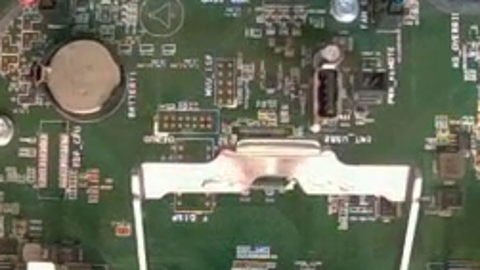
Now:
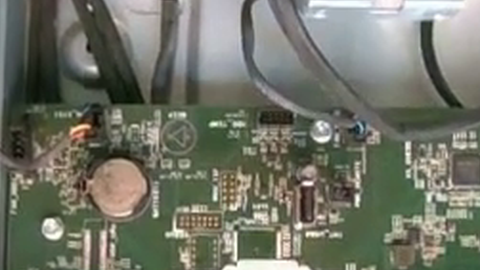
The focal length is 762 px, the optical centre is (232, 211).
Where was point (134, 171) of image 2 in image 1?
[104, 55]
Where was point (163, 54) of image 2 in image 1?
out of view
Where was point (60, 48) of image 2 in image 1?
out of view
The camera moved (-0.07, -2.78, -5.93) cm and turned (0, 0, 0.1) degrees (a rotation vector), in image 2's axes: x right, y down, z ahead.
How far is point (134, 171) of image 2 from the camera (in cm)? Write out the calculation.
Match in image 1: (104, 55)
Lens distortion: small
Without the rotation = (104, 55) rotated by (0, 0, -0.1) degrees = (104, 55)
Shift in y = 55 - 171 = -116 px
Pixels from centre = 55 - 211 = -156 px
Depth = (focal length · move down - pixels from centre · move ahead) / shift = (762 · (-2.78) - (-156) · (-5.93)) / (-116) = (-2118.36 - 925.08) / (-116) = -3043.44 / (-116) = 26.2 cm
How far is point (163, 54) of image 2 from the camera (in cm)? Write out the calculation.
Match in image 1: out of view, so can't triangulate
Estimated depth ≈ 28.4 cm
